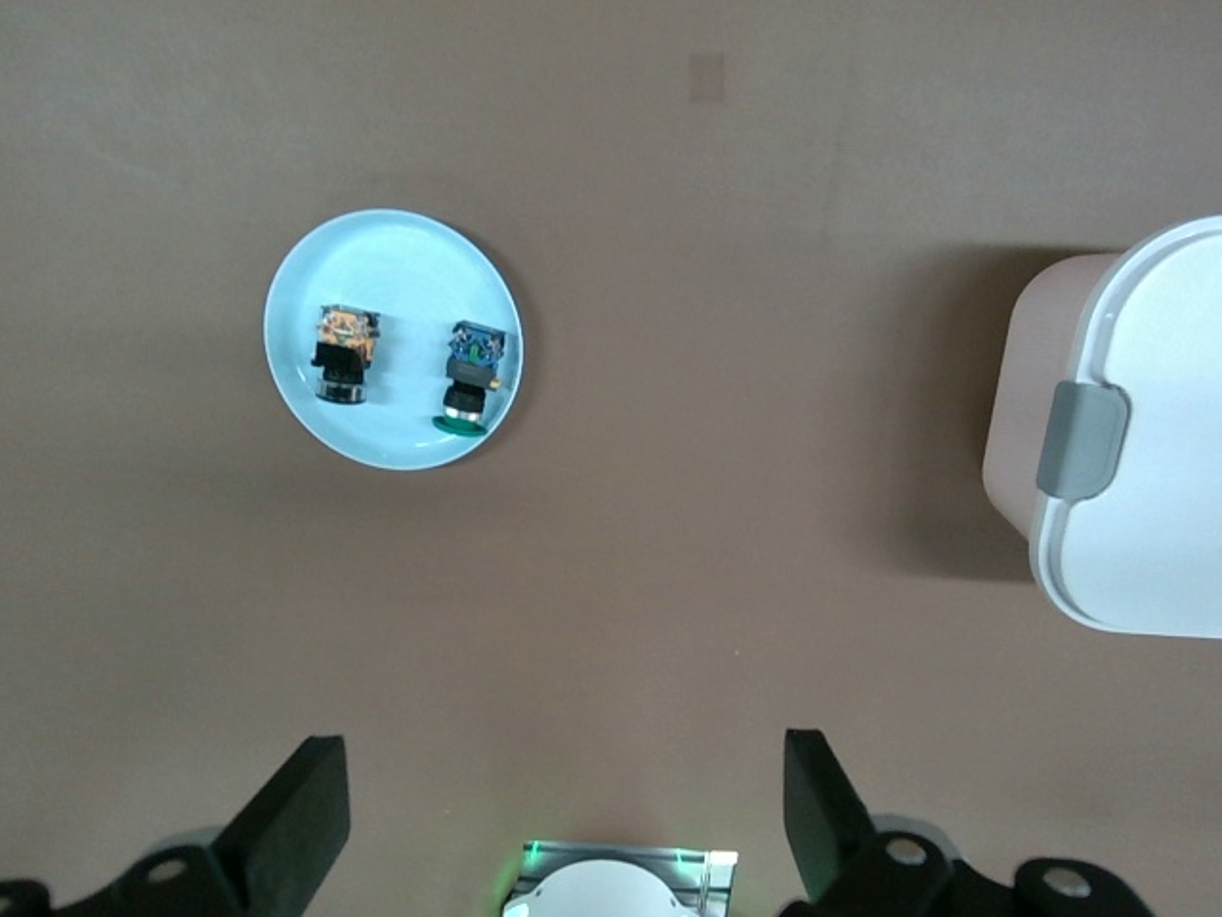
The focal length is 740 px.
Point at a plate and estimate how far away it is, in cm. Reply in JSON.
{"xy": [392, 260], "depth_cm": 52.2}
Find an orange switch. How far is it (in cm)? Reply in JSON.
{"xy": [340, 356], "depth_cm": 51.4}
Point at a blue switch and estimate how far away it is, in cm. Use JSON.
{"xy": [472, 375], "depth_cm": 51.7}
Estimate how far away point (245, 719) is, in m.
0.640
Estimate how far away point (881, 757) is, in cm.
64.1
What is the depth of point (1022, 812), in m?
0.657
